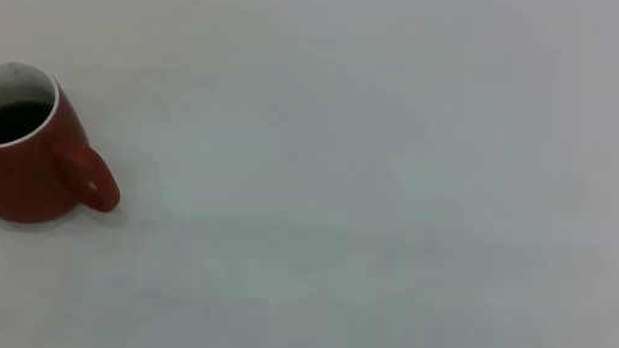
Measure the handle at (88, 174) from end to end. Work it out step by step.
Real size ≈ 6.2 cm
Opposite edges: (66, 141), (111, 210)
Apparent size = sqrt((111 - 66)^2 + (210 - 141)^2) = 82 px
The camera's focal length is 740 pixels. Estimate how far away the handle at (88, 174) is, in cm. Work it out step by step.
Depth = focal length * real size / apparent size = 740 * 6.2 / 82 = 56.0 cm
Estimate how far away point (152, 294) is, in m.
0.551
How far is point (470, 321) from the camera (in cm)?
54.4
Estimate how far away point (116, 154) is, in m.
0.613
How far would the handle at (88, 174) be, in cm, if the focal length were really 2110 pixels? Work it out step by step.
Depth = focal length * real size / apparent size = 2110 * 6.2 / 82 = 159.5 cm
